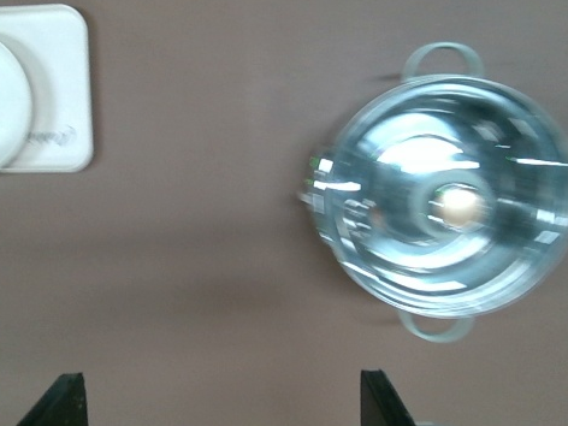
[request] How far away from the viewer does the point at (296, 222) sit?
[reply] Approximately 621 mm
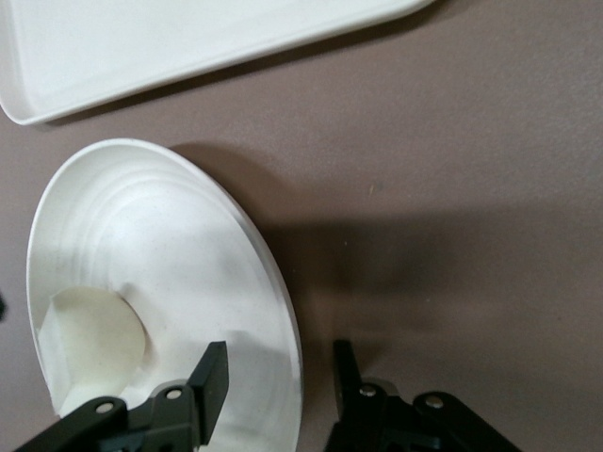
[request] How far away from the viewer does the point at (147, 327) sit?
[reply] Approximately 204 mm
